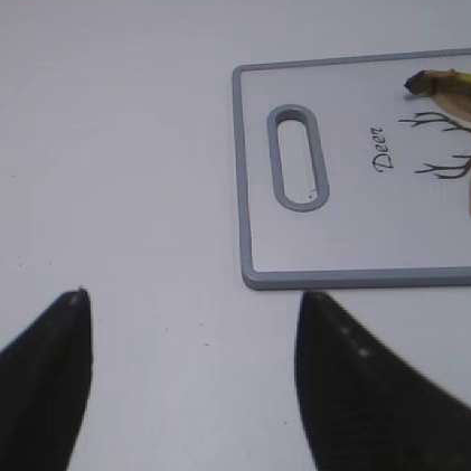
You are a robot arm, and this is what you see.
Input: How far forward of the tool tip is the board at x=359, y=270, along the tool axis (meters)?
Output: 0.219 meters
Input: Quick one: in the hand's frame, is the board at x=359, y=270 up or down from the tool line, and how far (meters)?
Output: down: 0.106 meters
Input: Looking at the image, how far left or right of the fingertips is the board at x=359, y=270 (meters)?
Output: right: 0.113 meters
